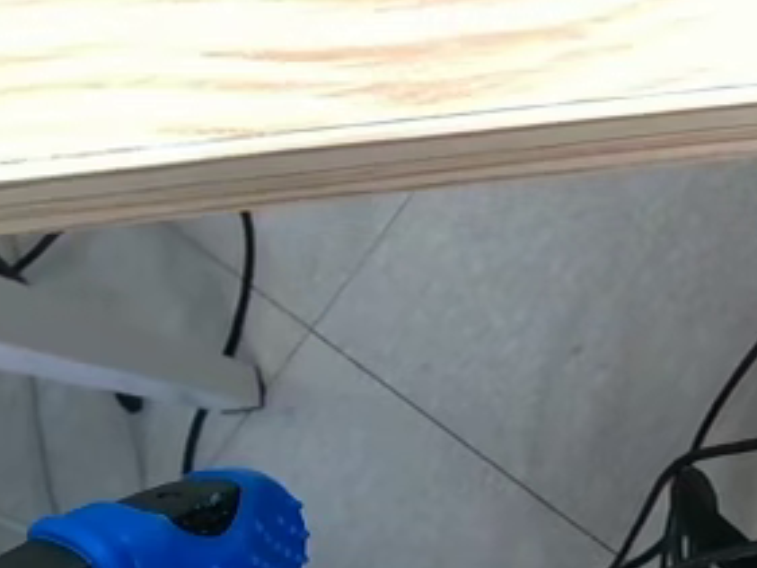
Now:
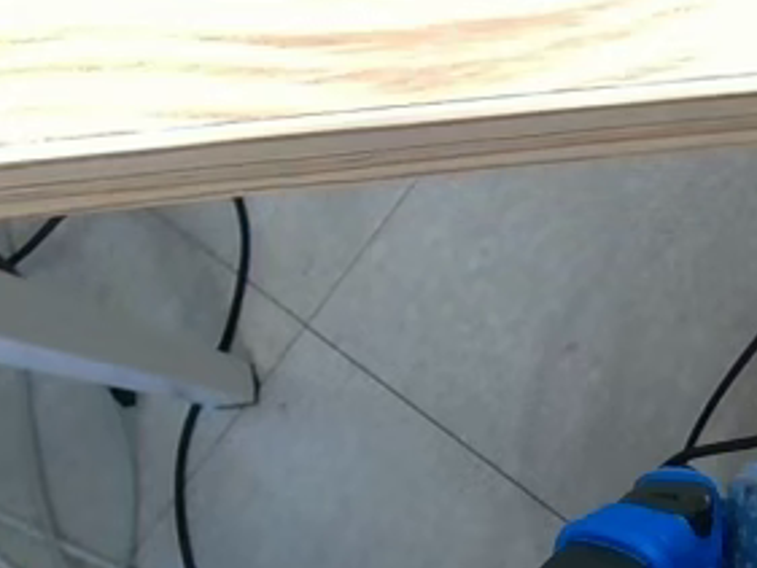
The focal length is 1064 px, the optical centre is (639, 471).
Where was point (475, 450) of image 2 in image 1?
[480, 453]
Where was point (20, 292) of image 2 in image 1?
[26, 299]
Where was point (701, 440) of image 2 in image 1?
[706, 441]
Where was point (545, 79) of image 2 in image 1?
[551, 91]
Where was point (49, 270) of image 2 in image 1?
[56, 278]
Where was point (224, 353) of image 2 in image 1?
[230, 358]
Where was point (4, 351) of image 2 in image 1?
[10, 359]
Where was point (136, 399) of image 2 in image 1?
[142, 405]
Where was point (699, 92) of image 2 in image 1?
[705, 103]
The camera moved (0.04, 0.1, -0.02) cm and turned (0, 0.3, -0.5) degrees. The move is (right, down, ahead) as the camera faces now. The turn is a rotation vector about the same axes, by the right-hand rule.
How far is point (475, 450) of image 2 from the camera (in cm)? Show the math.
Match in image 1: (480, 453)
Lens distortion: small
Without the rotation = (480, 453) rotated by (0, -0.3, 0.5) degrees = (474, 452)
Shift in y = 452 - 450 = 2 px, too small to triangulate
Estimated depth ≈ 78.9 cm
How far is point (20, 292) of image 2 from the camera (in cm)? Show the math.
Match in image 1: (26, 299)
Lens distortion: too large to triangulate
Estimated depth ≈ 48.5 cm
